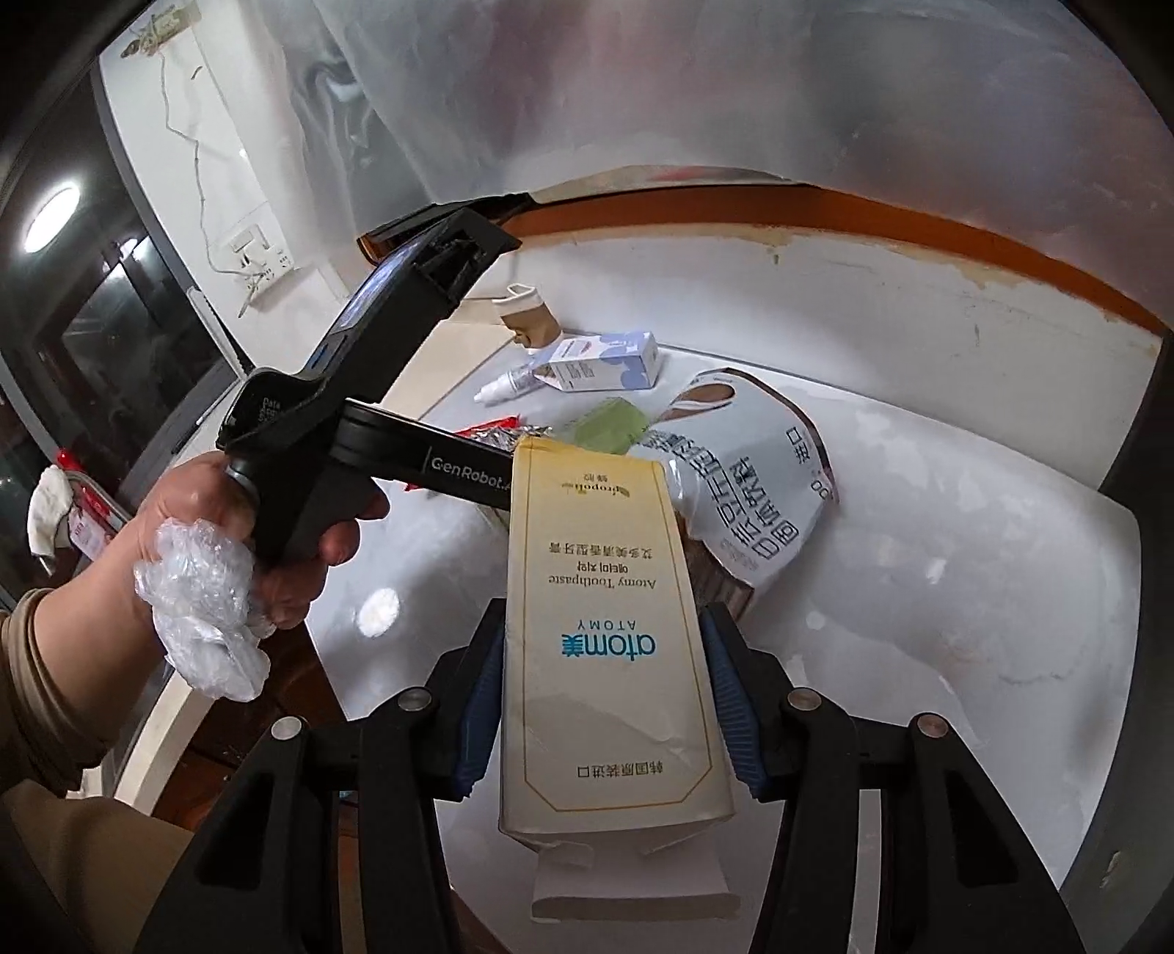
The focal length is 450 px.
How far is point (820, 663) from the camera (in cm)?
17.6
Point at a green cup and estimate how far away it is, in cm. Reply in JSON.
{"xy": [613, 425], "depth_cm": 23.5}
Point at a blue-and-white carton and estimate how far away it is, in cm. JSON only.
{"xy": [602, 362], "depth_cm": 33.7}
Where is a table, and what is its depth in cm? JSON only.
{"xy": [954, 587], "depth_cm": 16.9}
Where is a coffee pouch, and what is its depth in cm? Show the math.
Pixel: (756, 478)
Edge pixels: (654, 422), (798, 550)
Apparent size = √((798 - 654)² + (550 - 422)²) = 193 px
True size ≈ 8.1 cm
Distance = focal length · true size / apparent size = 450 · 8.1 / 193 = 18.9 cm
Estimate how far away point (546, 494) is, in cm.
12.2
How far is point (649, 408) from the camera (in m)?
0.326
